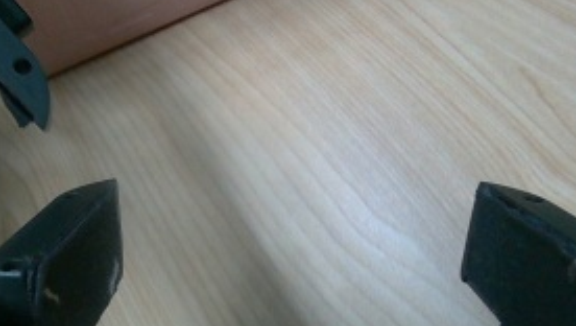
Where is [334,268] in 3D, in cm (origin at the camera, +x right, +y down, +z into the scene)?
(1.7, 3.8, 16.3)

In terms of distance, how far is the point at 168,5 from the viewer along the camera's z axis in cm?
23.5

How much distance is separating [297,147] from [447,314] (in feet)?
0.283

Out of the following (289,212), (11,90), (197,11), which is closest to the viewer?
(11,90)

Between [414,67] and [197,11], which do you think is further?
[197,11]

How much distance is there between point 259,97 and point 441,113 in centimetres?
8.0

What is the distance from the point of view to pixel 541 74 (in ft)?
0.689

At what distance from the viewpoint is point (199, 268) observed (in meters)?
0.166

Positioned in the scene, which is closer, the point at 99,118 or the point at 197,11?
the point at 99,118

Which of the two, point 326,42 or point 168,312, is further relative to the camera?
point 326,42

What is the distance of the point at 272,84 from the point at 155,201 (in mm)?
78

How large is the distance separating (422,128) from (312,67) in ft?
0.196

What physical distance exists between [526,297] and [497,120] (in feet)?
0.438

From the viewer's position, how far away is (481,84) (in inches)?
8.23

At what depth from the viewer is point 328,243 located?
0.554 feet

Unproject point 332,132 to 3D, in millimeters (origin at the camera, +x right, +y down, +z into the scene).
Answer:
(19, -13, 198)

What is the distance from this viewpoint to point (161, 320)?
15.5cm

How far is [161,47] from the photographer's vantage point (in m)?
0.237

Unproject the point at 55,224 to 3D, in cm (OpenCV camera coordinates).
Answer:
(-3.4, 0.9, 6.2)

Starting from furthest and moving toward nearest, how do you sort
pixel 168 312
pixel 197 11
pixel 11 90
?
1. pixel 197 11
2. pixel 168 312
3. pixel 11 90

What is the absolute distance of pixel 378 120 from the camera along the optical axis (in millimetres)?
201

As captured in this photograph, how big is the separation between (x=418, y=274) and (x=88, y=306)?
12.3cm

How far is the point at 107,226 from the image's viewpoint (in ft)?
0.240
